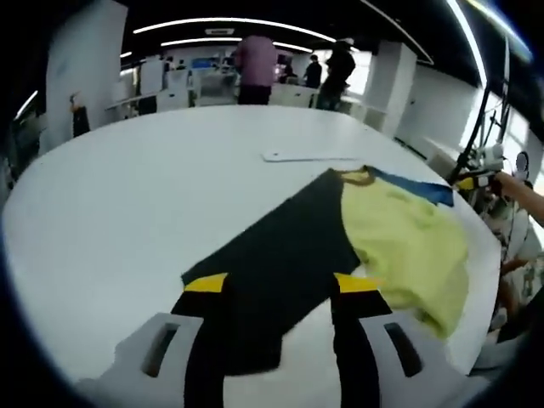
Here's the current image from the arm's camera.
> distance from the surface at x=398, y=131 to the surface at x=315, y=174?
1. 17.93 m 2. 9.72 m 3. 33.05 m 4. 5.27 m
4
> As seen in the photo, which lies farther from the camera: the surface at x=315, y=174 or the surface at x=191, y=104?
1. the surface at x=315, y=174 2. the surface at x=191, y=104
2
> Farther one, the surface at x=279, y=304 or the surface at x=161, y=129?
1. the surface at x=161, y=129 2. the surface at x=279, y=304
1
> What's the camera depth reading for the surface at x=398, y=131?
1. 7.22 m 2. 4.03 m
2
